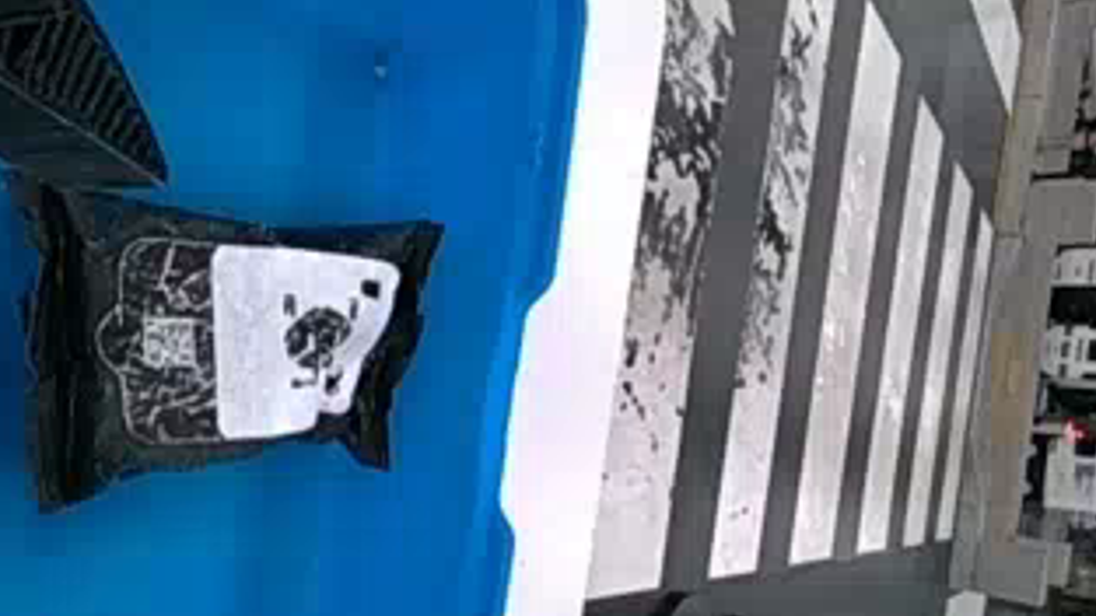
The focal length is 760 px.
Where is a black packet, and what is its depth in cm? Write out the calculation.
Position in the image: (225, 330)
Opposite edges: (31, 341), (396, 385)
Size in the image = sqrt((396 - 31)^2 + (385 - 341)^2) = 368 px
Real size: about 11.5 cm
Distance = focal length * real size / size in the image = 760 * 11.5 / 368 = 23.8 cm
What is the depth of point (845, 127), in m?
2.903
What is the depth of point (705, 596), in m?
2.417
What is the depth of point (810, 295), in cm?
281.7
